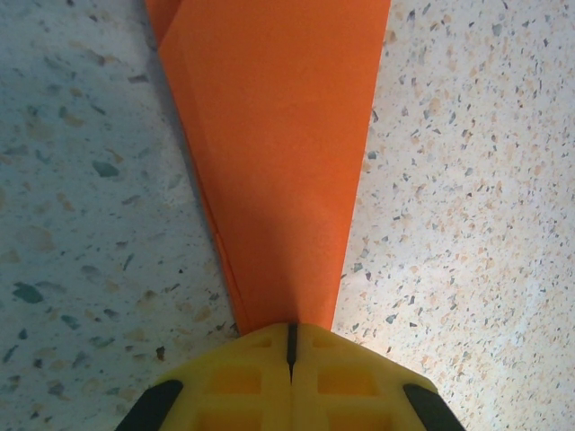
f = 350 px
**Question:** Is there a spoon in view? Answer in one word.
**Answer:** No

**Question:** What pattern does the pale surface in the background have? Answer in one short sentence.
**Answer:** It is covered in small scattered specks of grey and tan.

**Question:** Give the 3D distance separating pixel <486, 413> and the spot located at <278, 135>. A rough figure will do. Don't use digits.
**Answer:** One hundred seventy-two millimetres

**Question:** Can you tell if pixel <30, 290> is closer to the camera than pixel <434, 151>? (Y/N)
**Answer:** Y

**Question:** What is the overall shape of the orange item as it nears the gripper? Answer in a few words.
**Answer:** A long, tapering wedge

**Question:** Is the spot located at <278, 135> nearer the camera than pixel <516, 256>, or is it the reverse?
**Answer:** The spot located at <278, 135>

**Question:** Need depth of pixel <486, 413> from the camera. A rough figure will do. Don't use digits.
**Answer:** One hundred sixty-four millimetres

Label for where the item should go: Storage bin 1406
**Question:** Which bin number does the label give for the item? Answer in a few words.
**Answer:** Bin 1406

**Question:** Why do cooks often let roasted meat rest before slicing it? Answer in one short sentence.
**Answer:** Resting helps the meat keep more of its juices when it is cut.

